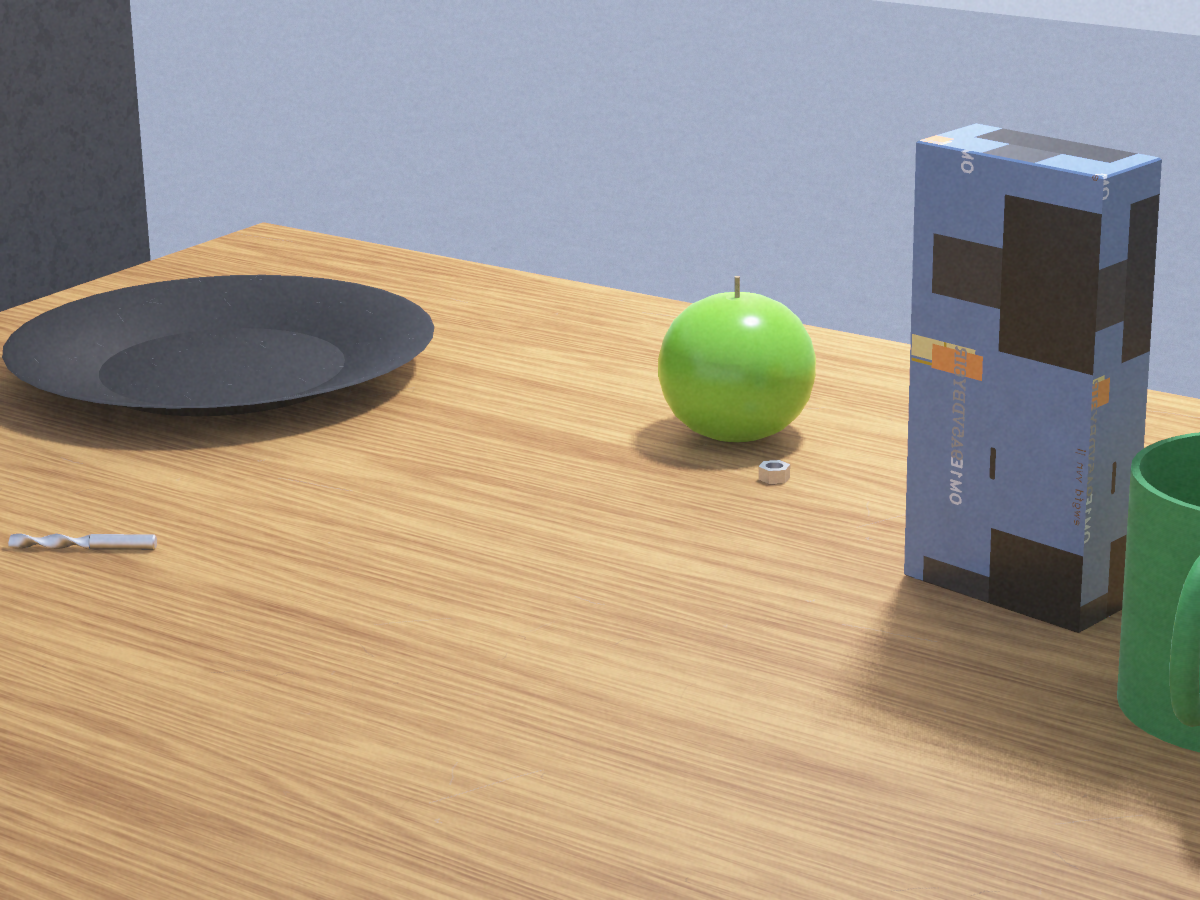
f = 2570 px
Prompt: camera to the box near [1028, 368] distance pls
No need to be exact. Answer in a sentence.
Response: The picture puts the box near [1028, 368] at a depth of 3 ft.

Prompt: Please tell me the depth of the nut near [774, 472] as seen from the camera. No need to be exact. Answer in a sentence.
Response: The estimated depth of the nut near [774, 472] from the camera is 4 ft.

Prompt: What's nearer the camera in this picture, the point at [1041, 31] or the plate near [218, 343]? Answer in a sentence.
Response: Of the plate near [218, 343] and the point at [1041, 31], the one nearer the lens is the plate near [218, 343].

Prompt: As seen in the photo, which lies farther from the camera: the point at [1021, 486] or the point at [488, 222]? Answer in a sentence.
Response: Of the point at [1021, 486] and the point at [488, 222], the one sitting further away is the point at [488, 222].

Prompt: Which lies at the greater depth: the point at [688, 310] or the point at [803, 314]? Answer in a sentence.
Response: In terms of distance to the camera, between the point at [688, 310] and the point at [803, 314] the larger belongs to the point at [803, 314].

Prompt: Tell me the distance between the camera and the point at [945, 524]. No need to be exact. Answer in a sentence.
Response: Relative to the camera, the point at [945, 524] sits at a depth of 3 ft.

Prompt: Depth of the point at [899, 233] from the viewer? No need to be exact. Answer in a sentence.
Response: The camera is separated from the point at [899, 233] by 14 ft.

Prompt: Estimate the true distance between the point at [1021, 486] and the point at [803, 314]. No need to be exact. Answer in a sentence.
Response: A string stretched from the point at [1021, 486] to the point at [803, 314] would measure 9 ft.

